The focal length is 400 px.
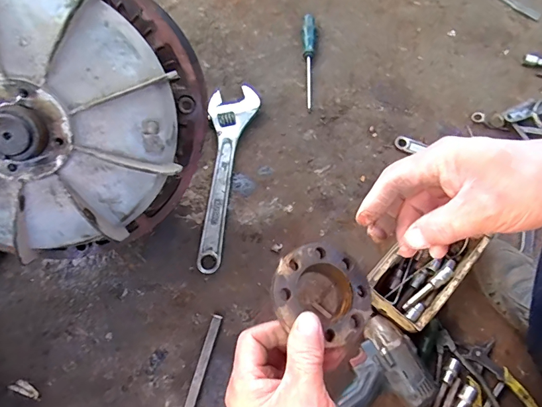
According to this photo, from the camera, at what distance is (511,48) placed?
910mm

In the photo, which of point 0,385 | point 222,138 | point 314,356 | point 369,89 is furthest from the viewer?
point 369,89

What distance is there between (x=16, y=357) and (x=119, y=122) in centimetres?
45.8

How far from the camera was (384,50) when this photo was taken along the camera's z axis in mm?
879

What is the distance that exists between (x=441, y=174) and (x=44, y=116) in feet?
1.038

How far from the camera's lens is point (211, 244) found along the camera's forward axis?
0.668 meters

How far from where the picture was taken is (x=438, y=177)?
27.6cm

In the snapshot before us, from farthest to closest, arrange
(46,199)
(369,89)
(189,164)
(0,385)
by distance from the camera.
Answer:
(369,89) > (0,385) > (189,164) > (46,199)

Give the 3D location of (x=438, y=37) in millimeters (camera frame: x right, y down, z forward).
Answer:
(373, -370, 904)

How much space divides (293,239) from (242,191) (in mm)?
128

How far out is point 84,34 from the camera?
347mm

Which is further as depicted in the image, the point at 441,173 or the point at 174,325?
the point at 174,325

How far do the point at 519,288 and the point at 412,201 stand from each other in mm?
423

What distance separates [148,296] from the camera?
2.114 ft

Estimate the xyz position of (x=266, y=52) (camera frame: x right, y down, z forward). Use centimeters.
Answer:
(-0.9, -32.4, 86.6)

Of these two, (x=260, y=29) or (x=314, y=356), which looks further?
(x=260, y=29)

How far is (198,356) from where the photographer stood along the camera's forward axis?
60.7 centimetres

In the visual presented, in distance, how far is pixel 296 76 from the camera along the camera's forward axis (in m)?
0.830

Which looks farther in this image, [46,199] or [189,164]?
[189,164]

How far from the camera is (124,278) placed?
654mm

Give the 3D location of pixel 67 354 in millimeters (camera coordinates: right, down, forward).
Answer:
(-312, 232, 604)

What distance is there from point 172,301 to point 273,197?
248 millimetres

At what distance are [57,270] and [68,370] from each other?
0.161 m
